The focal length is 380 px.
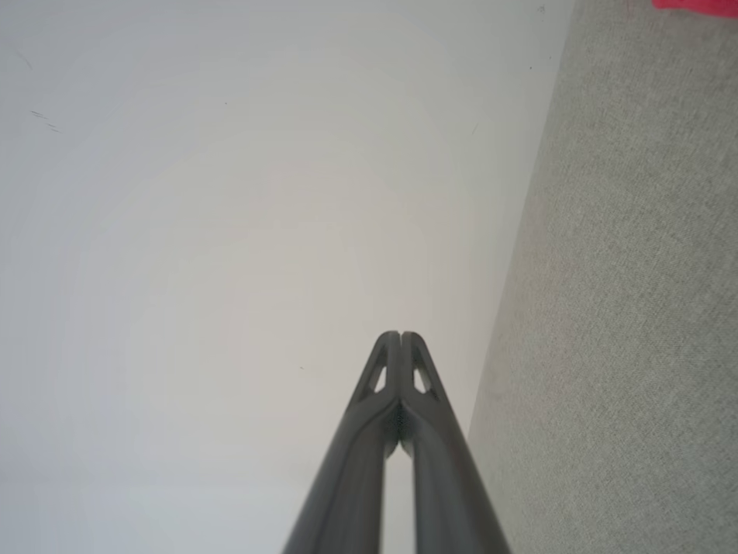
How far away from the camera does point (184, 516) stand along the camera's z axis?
31.78 inches

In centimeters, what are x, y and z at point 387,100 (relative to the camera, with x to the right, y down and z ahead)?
(2.3, -21.6, 46.7)

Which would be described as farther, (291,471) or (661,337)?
(291,471)

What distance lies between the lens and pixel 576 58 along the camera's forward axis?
0.799ft

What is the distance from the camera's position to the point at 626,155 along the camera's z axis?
0.600 feet

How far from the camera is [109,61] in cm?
44.9

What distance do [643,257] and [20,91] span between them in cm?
64.5

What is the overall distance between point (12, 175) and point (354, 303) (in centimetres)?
47.5

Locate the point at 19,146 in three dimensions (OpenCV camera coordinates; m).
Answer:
(-0.432, -0.162, 0.487)

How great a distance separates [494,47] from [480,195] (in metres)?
0.177

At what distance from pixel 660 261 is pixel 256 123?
1.503 feet

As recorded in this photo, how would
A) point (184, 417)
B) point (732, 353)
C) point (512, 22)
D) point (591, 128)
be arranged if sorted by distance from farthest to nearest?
1. point (184, 417)
2. point (512, 22)
3. point (591, 128)
4. point (732, 353)

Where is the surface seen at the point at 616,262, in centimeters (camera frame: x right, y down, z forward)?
(12.9, -0.7, 19.0)

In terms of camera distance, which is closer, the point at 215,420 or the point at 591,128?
the point at 591,128

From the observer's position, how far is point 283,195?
20.79 inches

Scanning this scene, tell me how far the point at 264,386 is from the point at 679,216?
648mm

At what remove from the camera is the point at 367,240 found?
55.0 cm

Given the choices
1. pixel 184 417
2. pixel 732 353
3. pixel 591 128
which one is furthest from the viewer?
pixel 184 417

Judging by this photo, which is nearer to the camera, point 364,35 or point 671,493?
point 671,493

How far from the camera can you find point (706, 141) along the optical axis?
0.134 meters

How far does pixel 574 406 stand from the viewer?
0.771ft

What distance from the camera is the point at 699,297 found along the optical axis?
0.451ft

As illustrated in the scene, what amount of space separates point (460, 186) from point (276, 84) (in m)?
0.262
